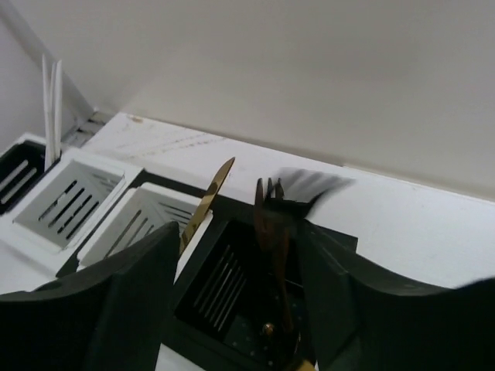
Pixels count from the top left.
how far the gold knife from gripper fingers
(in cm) 7.9 centimetres
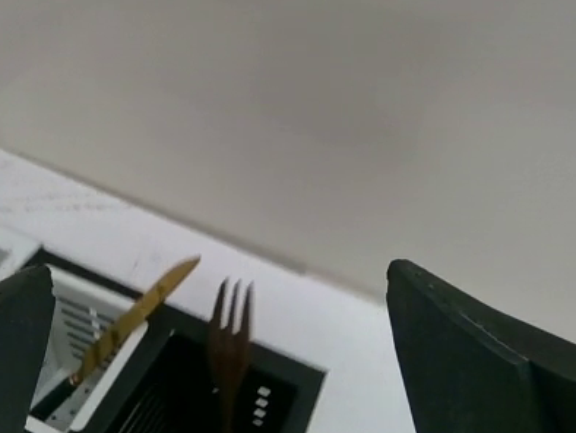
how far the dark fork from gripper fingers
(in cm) 16.2 centimetres
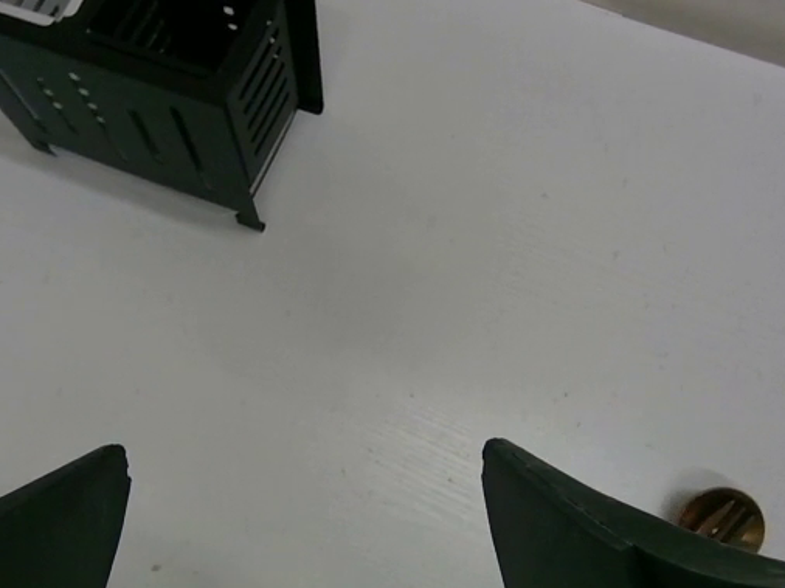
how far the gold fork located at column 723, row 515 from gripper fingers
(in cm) 30.4 centimetres
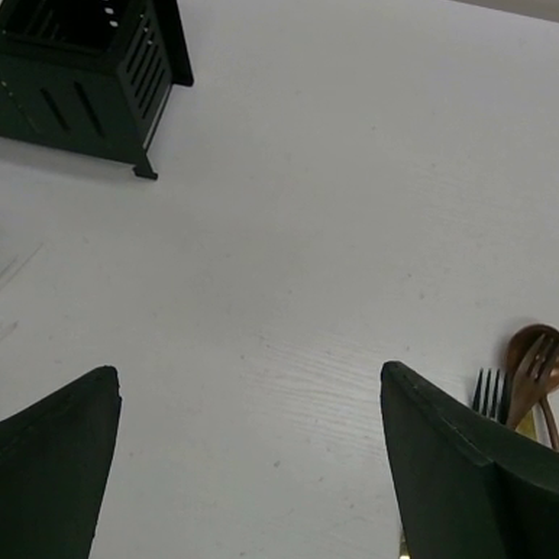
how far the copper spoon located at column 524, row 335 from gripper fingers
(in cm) 32.7 centimetres
